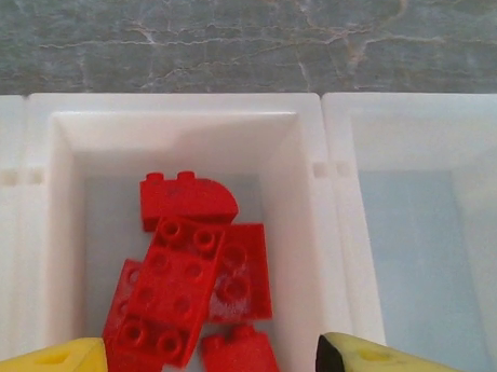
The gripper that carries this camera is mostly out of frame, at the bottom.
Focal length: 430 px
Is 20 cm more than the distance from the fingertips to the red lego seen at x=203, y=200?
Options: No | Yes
Yes
